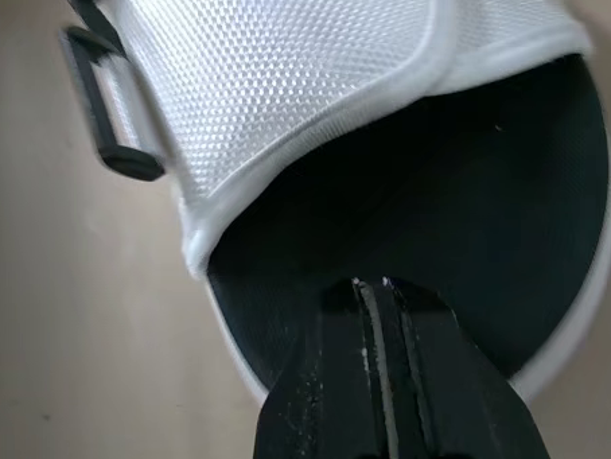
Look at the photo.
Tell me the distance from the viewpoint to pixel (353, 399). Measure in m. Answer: about 0.060 m
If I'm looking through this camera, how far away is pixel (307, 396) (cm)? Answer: about 6.3 cm
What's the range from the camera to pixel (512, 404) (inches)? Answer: about 2.5 in
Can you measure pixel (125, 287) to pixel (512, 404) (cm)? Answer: about 10.1 cm
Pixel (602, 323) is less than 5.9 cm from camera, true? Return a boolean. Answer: false
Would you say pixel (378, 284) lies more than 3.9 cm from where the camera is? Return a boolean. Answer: true
